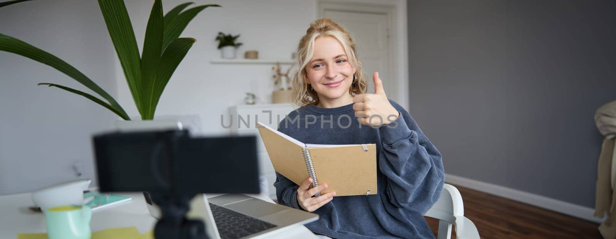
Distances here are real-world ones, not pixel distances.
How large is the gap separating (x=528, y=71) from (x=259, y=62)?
7.99ft

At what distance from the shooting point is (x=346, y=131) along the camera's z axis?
1.24 metres

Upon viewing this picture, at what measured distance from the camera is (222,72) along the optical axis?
381cm

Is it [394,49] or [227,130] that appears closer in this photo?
[227,130]

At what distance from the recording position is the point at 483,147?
3.66 metres

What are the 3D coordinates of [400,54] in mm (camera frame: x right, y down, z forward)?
(1107, -779, 4598)

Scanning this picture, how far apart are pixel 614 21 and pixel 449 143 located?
5.99 ft

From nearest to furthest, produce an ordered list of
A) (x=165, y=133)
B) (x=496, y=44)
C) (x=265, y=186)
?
(x=165, y=133) → (x=265, y=186) → (x=496, y=44)

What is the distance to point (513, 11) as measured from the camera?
3.29m

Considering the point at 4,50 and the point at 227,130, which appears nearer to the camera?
the point at 4,50

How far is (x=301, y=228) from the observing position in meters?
0.82

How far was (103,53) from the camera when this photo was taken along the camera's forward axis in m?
3.25

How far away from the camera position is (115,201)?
1122 millimetres

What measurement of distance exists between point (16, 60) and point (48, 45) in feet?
0.85

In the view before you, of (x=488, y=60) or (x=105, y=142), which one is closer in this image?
(x=105, y=142)

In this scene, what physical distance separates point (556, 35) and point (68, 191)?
335cm

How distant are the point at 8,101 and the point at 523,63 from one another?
4.05 metres

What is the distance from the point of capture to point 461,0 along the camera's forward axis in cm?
379

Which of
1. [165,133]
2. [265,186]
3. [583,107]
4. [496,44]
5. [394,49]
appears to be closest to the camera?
[165,133]

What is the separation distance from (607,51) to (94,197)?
10.4 feet

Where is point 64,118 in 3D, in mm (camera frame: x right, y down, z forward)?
(-1959, -8, 3076)

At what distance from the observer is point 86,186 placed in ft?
3.64

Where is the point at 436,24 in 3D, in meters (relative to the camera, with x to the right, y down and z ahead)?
(1.38, -1.02, 4.11)
